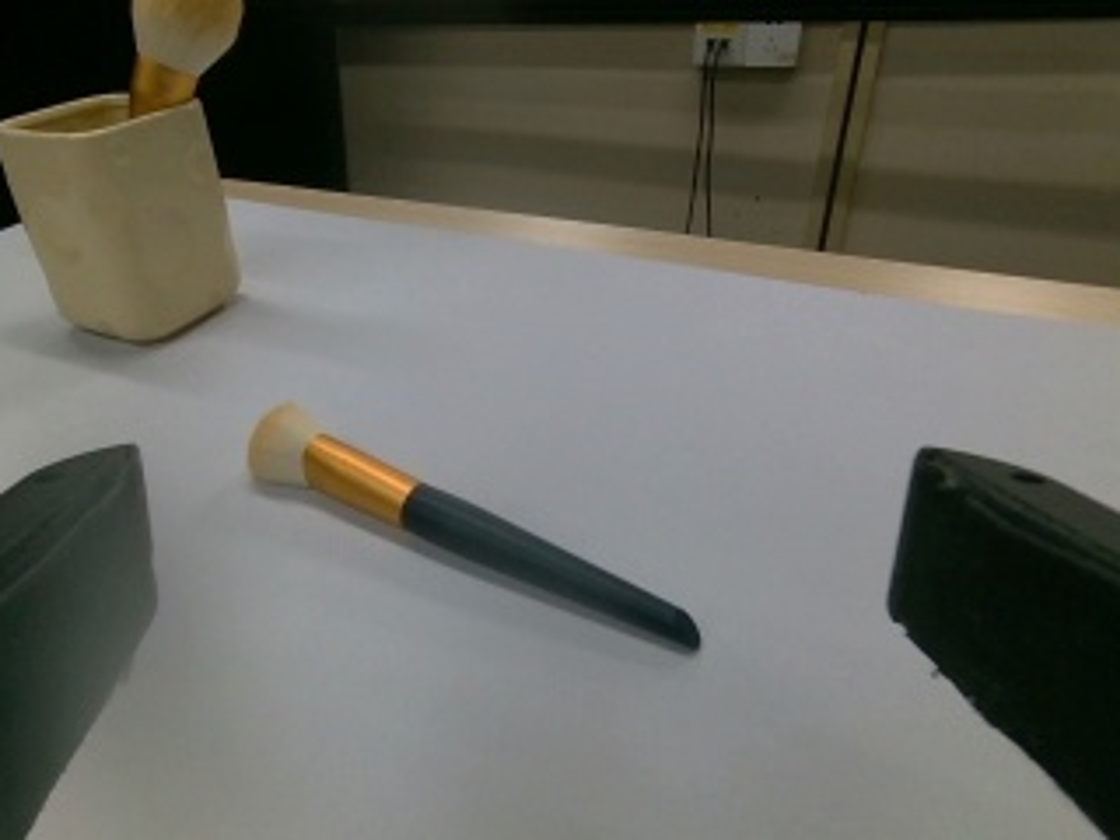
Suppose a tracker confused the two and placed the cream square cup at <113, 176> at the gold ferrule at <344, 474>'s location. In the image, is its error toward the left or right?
right
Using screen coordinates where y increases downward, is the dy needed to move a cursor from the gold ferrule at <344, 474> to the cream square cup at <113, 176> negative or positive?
negative
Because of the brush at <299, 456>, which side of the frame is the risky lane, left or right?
left
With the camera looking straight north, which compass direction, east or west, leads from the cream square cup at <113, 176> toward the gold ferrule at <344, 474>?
east
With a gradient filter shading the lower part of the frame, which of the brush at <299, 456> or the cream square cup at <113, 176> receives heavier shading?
the brush
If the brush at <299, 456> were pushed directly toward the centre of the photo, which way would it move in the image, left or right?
right
